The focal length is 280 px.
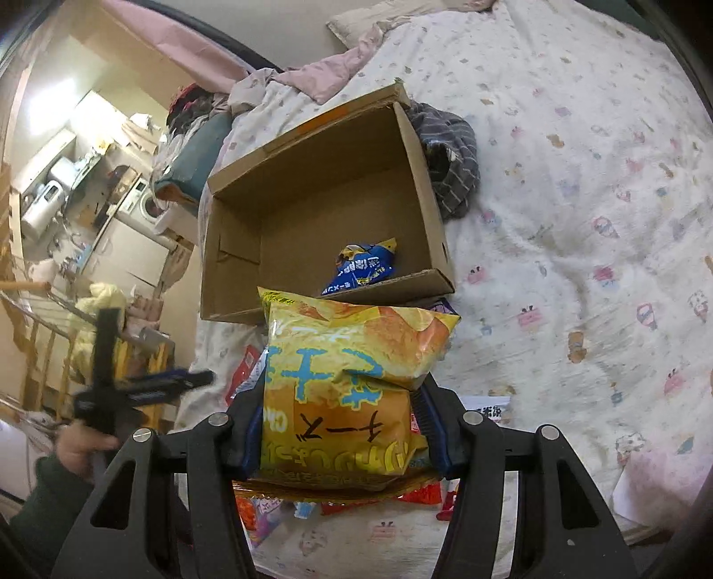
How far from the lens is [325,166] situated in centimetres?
31.6

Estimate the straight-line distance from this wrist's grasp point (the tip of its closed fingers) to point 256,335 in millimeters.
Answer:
267

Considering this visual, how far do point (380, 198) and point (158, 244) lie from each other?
113.20 inches

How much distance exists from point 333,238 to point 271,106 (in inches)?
24.16

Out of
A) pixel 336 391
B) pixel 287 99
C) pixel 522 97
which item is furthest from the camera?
pixel 287 99

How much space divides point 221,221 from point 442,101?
16.51 inches

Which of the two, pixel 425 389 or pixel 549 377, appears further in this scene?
pixel 549 377

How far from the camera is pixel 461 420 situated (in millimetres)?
75

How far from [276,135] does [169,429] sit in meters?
1.567

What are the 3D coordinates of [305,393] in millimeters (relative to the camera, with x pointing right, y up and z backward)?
(-12, -30, -80)

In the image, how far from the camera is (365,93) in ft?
1.731

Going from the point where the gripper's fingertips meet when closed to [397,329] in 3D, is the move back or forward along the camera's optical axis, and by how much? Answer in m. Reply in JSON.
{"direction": "back", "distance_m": 0.032}

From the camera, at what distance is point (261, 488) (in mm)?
84

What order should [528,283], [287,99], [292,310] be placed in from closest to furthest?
1. [292,310]
2. [528,283]
3. [287,99]

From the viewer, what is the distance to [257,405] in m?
0.085

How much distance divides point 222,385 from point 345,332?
0.338 meters

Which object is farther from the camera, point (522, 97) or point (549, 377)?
point (522, 97)

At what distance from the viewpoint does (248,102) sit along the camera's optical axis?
27.08 inches

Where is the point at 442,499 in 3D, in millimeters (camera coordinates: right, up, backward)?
(70, -146, -148)

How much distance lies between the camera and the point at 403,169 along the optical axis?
0.314m

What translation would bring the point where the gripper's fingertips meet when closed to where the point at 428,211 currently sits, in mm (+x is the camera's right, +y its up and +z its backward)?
(62, 101, -67)

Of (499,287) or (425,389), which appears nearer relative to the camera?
(425,389)

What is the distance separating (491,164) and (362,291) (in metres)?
0.237

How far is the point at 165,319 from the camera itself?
1880 millimetres

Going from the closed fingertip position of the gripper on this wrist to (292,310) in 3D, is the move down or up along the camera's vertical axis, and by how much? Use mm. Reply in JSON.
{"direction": "up", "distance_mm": 31}

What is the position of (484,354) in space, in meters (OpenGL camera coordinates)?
(0.114, -0.048, -0.202)

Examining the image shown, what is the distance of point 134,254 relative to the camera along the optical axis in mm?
2063
